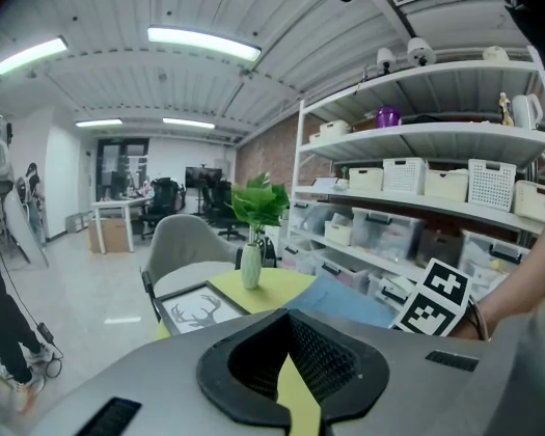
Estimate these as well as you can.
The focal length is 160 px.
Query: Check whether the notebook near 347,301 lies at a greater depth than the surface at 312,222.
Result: No.
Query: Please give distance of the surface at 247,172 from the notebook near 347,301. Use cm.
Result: 472cm.
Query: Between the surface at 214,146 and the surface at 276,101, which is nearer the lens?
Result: The surface at 276,101.
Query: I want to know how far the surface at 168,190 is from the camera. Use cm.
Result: 287cm.
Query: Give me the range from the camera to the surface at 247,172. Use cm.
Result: 467cm.
